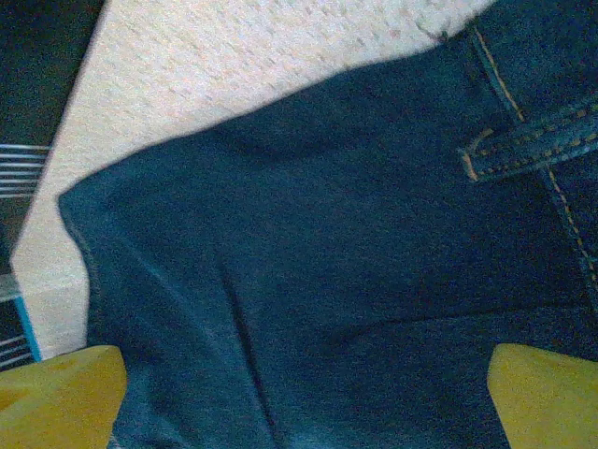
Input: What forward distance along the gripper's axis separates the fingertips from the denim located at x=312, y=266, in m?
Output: Roughly 0.095 m.
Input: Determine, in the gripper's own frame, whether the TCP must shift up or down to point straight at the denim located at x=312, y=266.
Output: Down.
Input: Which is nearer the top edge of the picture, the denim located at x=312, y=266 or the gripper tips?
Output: The denim located at x=312, y=266.
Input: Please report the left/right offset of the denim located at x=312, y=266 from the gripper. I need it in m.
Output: Right 0.004 m.
